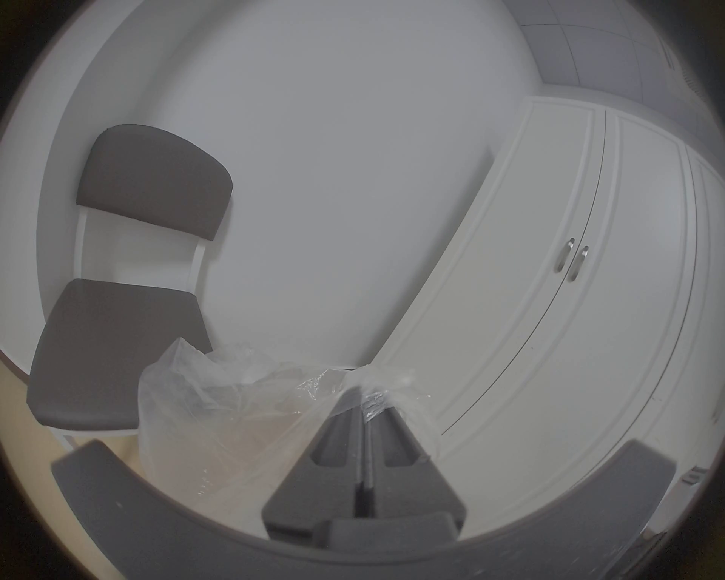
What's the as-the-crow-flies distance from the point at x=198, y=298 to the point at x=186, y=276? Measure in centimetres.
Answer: 9.1 centimetres.
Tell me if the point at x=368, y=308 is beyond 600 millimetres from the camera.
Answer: Yep.
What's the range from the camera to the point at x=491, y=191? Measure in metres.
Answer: 0.582 metres.
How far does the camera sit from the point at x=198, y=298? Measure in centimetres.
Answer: 52.1 centimetres.
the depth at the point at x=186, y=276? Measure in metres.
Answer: 0.461 metres.
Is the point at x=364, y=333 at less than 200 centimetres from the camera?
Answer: Yep.
